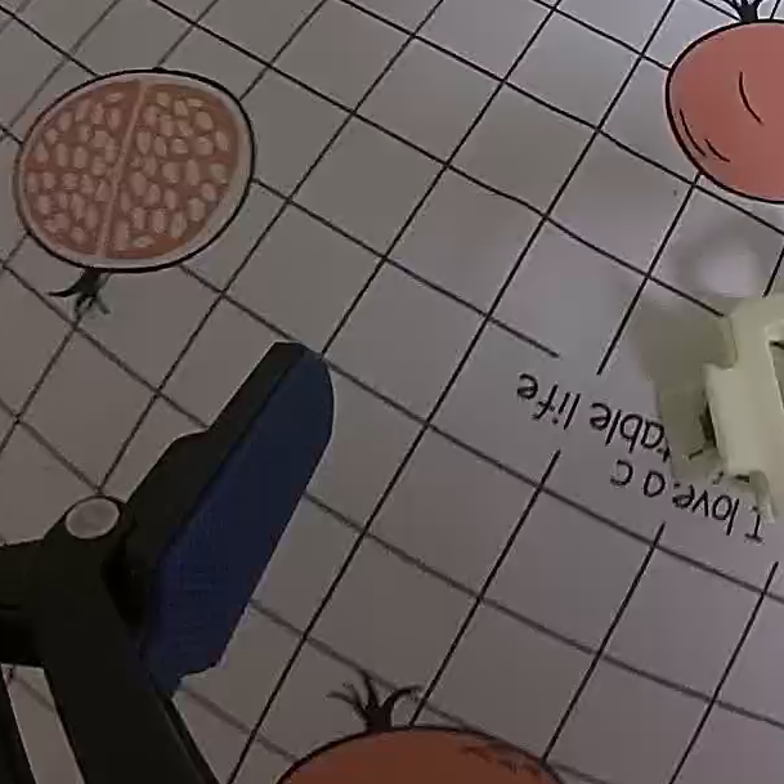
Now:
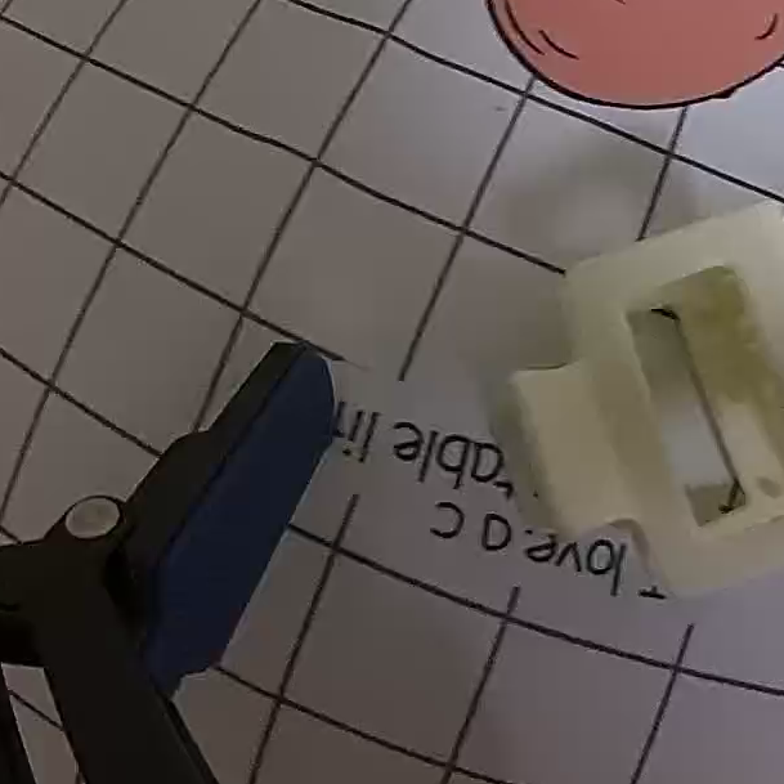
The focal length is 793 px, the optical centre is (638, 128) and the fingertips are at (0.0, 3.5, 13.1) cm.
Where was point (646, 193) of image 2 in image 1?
[772, 263]
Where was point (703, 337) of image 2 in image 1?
out of view
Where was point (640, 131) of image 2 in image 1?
[770, 219]
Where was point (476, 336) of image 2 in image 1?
[652, 349]
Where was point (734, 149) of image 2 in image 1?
out of view
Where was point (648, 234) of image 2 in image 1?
[773, 291]
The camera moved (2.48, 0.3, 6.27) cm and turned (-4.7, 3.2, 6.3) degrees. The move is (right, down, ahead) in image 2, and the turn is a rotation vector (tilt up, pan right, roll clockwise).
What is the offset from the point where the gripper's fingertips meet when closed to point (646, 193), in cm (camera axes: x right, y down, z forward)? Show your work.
Same point in image 1: (772, 263)
Lens distortion: small
Without the rotation = (772, 263) rotated by (4.7, -3.2, -6.3) degrees = (736, 183)
Shift in x = 736 - 646 = 90 px
Pixels from centre = 736 - 638 = 98 px
Depth = (focal length × move right - pixels from centre × move ahead) / shift = (793 × 2.48 - 98 × 6.27) / 90 = (1966.64 - 614.46) / 90 = 1352.18 / 90 = 15.0 cm
Right of the camera = (x - centre x) × depth / focal length = (646 - 638) × 15.0 / 793 = 0.2 cm
Down from the camera = (y - centre y) × depth / focal length = (193 - 128) × 15.0 / 793 = 1.2 cm
Offset = (right, down, depth) - fingertips = (0.2, 1.2, 15.0) - (0.0, 3.5, 13.1) = (0.2, -2.3, 1.9) cm
Between the fingers? no
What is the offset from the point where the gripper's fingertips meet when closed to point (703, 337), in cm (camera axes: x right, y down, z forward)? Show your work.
Same point in image 1: out of view, so can't triangulate
Estimated depth ≈ 11.8 cm
Right of the camera = (x - centre x) × depth / focal length = (703 - 638) × 11.8 / 793 = 1.0 cm
Down from the camera = (y - centre y) × depth / focal length = (337 - 128) × 11.8 / 793 = 3.1 cm
Offset = (right, down, depth) - fingertips = (1.0, 3.1, 11.8) - (0.0, 3.5, 13.1) = (1.0, -0.4, -1.3) cm
Between the fingers? yes
